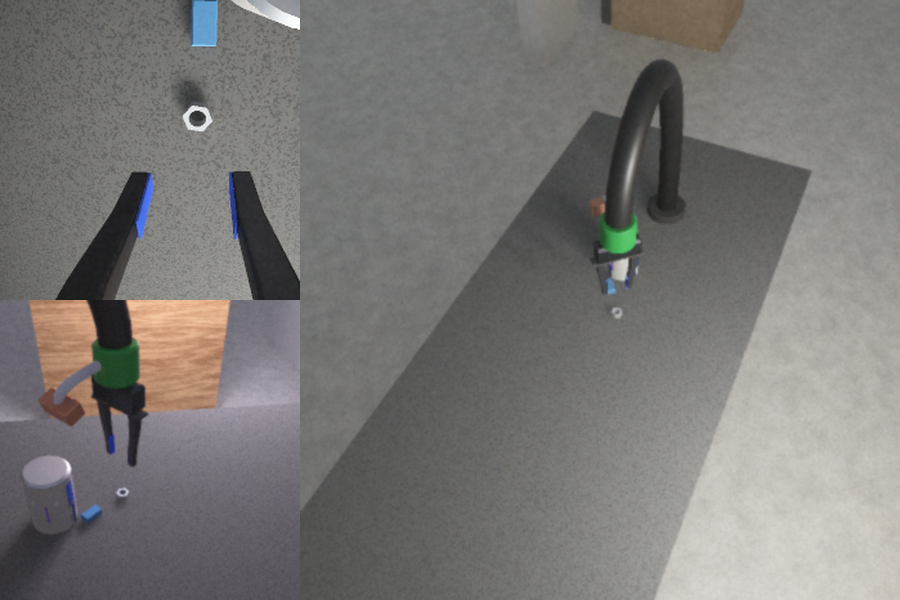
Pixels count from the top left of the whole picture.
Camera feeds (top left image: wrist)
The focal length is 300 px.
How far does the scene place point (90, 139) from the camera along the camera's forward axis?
25.7cm

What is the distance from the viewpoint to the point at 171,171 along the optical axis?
0.845ft

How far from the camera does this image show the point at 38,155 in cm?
27.7

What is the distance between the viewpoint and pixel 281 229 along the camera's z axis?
27.2 cm

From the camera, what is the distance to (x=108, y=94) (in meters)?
0.233

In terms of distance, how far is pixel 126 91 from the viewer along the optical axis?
230 millimetres

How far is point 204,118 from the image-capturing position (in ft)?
0.749

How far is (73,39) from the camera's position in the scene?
0.711ft
